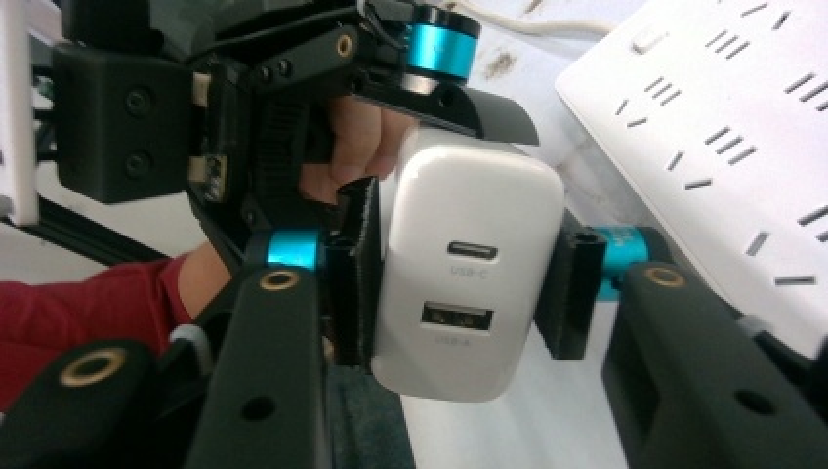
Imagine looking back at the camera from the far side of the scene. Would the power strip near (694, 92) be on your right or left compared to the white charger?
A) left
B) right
A
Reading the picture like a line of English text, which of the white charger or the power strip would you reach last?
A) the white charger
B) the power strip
B
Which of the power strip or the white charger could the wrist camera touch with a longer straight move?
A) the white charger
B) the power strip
B
